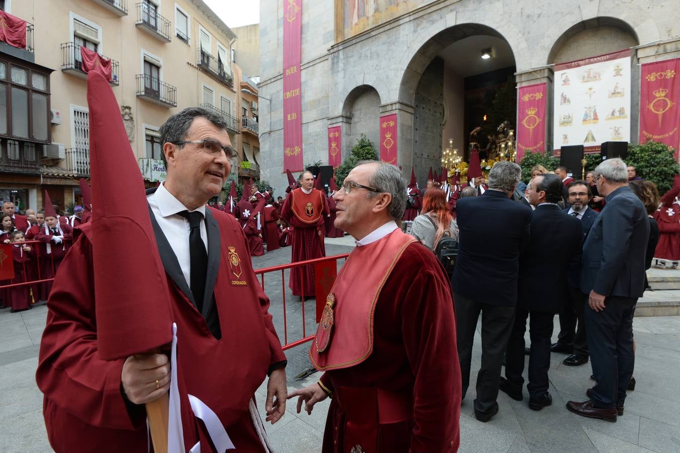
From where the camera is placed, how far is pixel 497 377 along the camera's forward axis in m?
2.96

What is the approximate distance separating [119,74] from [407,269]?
23340 millimetres

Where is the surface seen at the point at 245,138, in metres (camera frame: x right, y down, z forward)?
(-8.44, -7.90, 32.31)

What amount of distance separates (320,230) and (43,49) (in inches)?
702

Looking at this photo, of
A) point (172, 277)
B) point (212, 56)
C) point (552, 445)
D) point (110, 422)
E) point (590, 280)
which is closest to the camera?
point (110, 422)

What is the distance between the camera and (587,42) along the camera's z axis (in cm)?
1205

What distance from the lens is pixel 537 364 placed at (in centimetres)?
313

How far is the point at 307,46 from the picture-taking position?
64.6ft

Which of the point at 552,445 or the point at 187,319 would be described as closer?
the point at 187,319

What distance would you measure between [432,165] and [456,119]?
14.7ft

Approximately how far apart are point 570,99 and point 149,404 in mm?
14334

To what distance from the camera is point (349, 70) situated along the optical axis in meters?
17.8

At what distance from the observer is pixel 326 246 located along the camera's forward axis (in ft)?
34.8

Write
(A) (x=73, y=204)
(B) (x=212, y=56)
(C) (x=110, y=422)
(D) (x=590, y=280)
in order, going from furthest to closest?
1. (B) (x=212, y=56)
2. (A) (x=73, y=204)
3. (D) (x=590, y=280)
4. (C) (x=110, y=422)

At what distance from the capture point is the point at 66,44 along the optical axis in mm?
16953

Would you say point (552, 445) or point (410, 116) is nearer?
point (552, 445)

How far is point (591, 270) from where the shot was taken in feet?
10.5

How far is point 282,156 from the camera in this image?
69.9 feet

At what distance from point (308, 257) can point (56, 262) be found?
16.4ft

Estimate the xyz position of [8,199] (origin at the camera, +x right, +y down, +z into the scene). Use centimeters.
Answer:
(-1352, -110, 1477)

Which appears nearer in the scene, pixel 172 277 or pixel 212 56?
pixel 172 277

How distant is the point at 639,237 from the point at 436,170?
1718 centimetres

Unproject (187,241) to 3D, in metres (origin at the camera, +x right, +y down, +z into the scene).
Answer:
(-0.61, 0.06, 1.44)
